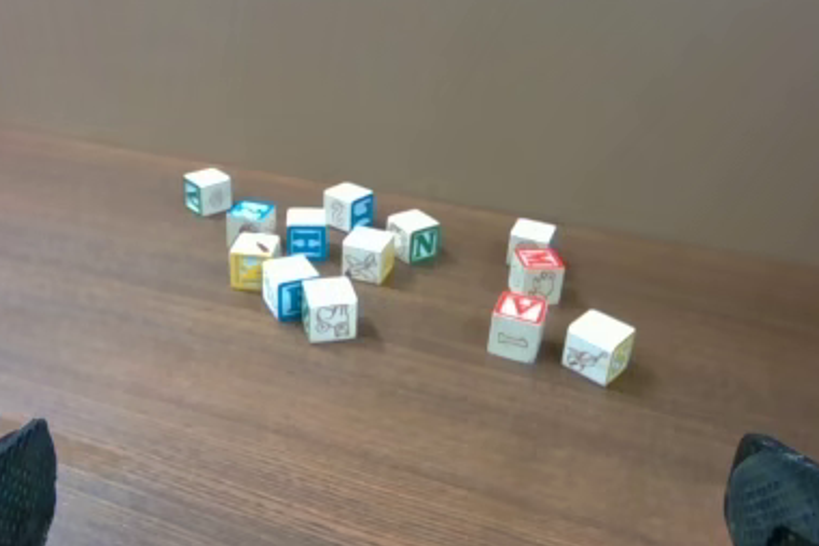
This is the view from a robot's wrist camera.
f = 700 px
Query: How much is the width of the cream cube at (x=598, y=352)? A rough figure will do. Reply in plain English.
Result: Close to 0.04 m.
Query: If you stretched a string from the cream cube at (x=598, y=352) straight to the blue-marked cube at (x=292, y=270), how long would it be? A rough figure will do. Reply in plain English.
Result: Looks like 0.20 m.
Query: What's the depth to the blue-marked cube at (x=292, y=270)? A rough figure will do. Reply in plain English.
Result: Roughly 0.46 m.
